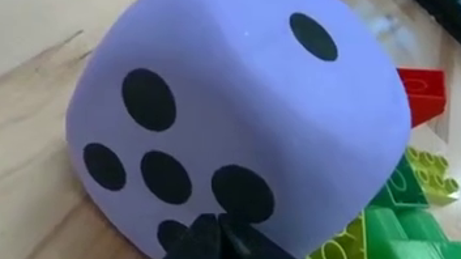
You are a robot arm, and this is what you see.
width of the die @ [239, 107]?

Looks like 0.099 m.

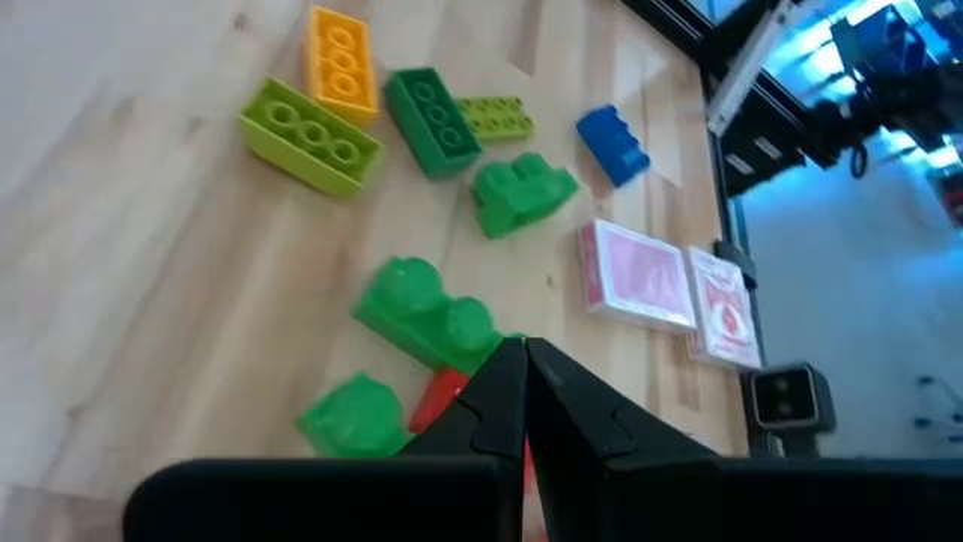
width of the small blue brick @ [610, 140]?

Looks like 0.033 m.

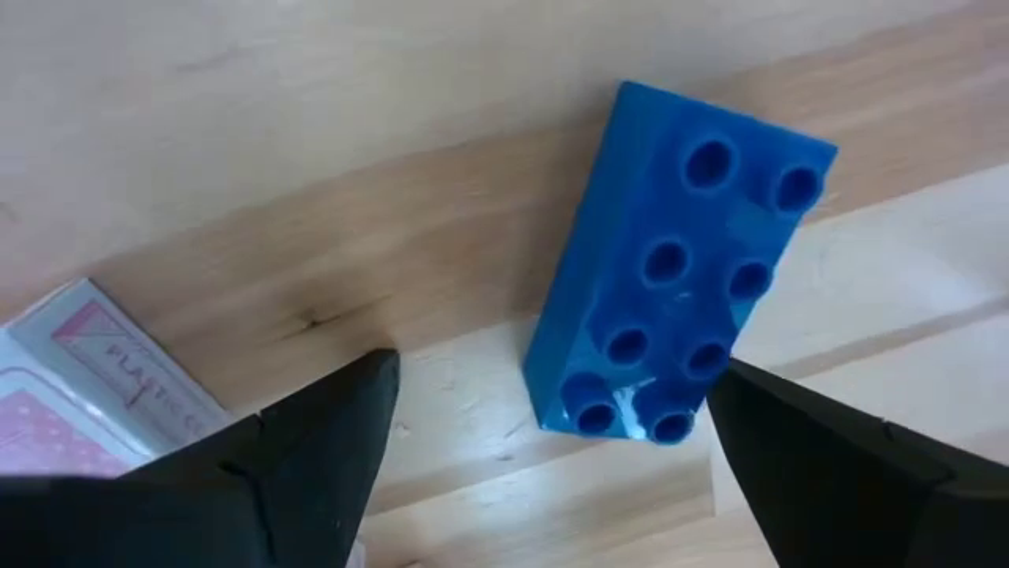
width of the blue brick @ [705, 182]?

Looks like 0.033 m.

